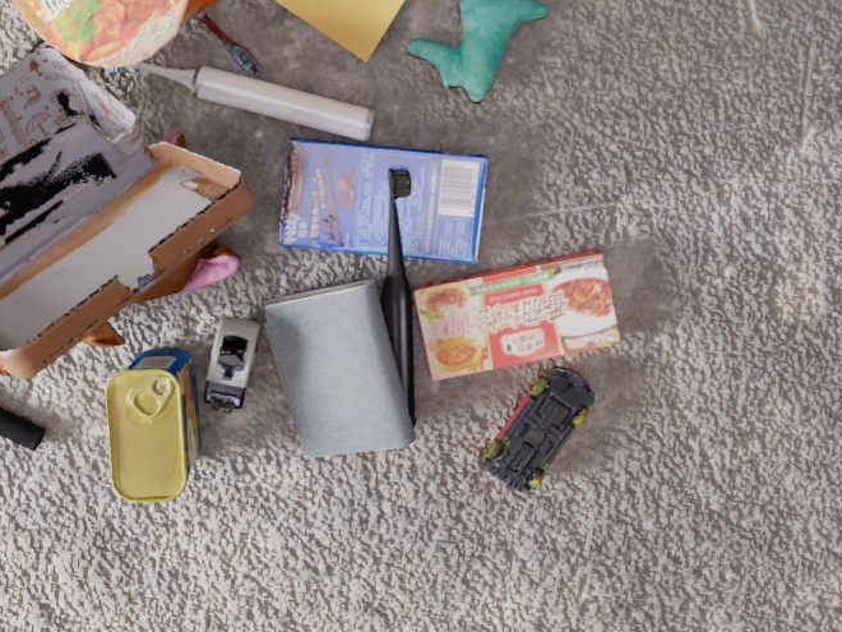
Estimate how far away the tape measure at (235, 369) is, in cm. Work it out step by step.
Edges: (241, 318), (219, 409)
Real span parallel to the image plane ≈ 7.3 cm
Span in pixels = √((241 - 219)² + (409 - 318)²) = 94 px
Focal length ≈ 1170 px
Distance = focal length × real span / span in pixels = 1170 × 7.3 / 94 = 90.9 cm
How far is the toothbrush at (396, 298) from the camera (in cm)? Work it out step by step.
Edges: (408, 171), (411, 427)
Real span parallel to the image plane ≈ 19.8 cm
Span in pixels = √((411 - 408)² + (427 - 171)²) = 256 px
Distance = focal length × real span / span in pixels = 1170 × 19.8 / 256 = 90.5 cm
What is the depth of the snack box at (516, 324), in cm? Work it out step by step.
Edges: (422, 336), (613, 296)
Real span parallel to the image plane ≈ 15.4 cm
Span in pixels = √((613 - 422)² + (336 - 296)²) = 195 px
Distance = focal length × real span / span in pixels = 1170 × 15.4 / 195 = 92.4 cm
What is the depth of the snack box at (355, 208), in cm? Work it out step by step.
Edges: (283, 192), (483, 211)
Real span parallel to the image plane ≈ 15.7 cm
Span in pixels = √((483 - 283)² + (211 - 192)²) = 201 px
Distance = focal length × real span / span in pixels = 1170 × 15.7 / 201 = 91.4 cm
